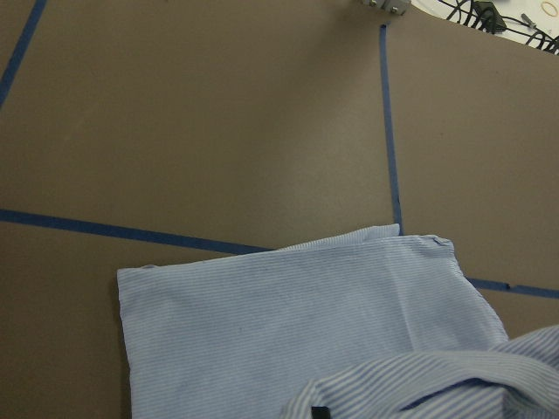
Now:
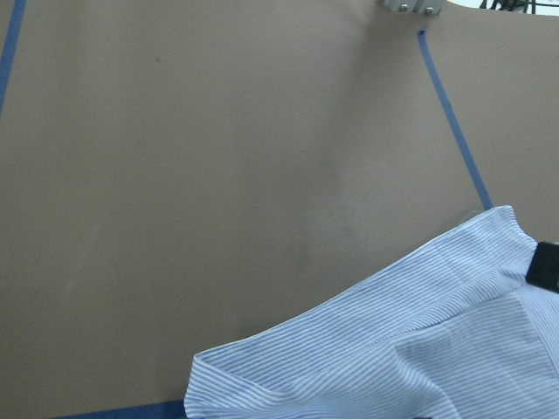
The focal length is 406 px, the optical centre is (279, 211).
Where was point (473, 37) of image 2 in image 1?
[427, 39]
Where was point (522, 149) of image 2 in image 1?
[434, 131]
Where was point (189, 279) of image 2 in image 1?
[148, 156]
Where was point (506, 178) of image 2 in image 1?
[411, 148]
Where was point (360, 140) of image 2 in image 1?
[305, 95]
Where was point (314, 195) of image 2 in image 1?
[257, 124]
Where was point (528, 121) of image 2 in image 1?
[448, 113]
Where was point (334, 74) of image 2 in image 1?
[300, 43]
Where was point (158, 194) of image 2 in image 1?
[141, 96]
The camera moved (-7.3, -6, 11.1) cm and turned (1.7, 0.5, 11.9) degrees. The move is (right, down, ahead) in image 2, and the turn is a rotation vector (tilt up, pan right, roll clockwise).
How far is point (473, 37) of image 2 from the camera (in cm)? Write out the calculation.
Match in image 1: (427, 39)
Lens distortion: small
Corrected for the turn = (427, 39) rotated by (-1.7, -0.5, -11.9) degrees = (384, 28)
Parallax in x = 384 - 473 = -89 px
Pixels from centre = 384 - 279 = 105 px
Depth = (focal length · move right - pixels from centre · move ahead) / parallax = (406 · (-7.3) - 105 · 11.1) / (-89) = (-2963.8 - 1165.5) / (-89) = -4129.3 / (-89) = 46.4 cm
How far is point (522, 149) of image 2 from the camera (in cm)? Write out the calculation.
Match in image 1: (434, 131)
Lens distortion: small
Corrected for the turn = (434, 131) rotated by (-1.7, -0.5, -11.9) degrees = (411, 114)
Parallax in x = 411 - 522 = -111 px
Pixels from centre = 411 - 279 = 132 px
Depth = (focal length · move right - pixels from centre · move ahead) / parallax = (406 · (-7.3) - 132 · 11.1) / (-111) = (-2963.8 - 1465.2) / (-111) = -4429 / (-111) = 39.9 cm
